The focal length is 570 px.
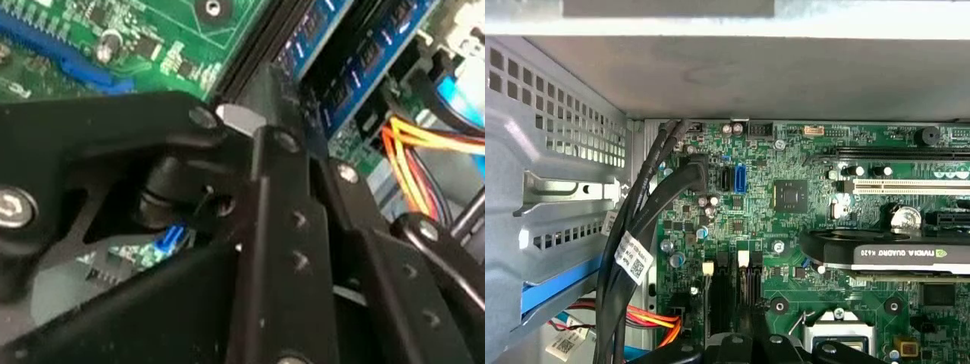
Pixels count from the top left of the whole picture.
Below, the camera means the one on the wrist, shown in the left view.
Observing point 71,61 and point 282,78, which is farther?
point 71,61

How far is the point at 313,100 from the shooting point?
0.158 meters

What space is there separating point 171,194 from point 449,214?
9.3 centimetres

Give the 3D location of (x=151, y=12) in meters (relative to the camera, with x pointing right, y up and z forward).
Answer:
(-0.029, 0.054, 0.178)

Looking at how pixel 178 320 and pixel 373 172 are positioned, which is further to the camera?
pixel 373 172

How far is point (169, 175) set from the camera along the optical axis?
112 millimetres

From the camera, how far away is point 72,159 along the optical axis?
0.092 metres

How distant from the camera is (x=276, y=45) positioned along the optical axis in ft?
0.588

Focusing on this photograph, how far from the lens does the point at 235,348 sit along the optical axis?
0.072 metres

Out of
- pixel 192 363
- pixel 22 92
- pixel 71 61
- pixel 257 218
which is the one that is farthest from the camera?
pixel 71 61

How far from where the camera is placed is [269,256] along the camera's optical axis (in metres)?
0.086

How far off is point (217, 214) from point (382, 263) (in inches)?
1.43

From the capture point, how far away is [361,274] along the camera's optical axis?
0.102 metres

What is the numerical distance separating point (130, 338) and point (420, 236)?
74mm

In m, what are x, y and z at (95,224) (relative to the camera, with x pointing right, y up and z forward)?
(-0.028, -0.008, 0.108)

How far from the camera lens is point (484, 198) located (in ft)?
0.532

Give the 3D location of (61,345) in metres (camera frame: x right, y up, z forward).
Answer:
(-0.021, -0.018, 0.066)

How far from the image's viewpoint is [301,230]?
9.5 centimetres

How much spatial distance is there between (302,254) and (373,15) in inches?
4.07

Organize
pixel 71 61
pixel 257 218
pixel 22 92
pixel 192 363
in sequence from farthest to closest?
1. pixel 71 61
2. pixel 22 92
3. pixel 257 218
4. pixel 192 363

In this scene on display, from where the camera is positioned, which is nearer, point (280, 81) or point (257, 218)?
point (257, 218)

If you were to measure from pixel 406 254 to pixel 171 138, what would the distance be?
0.048 metres

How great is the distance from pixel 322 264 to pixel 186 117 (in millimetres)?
44
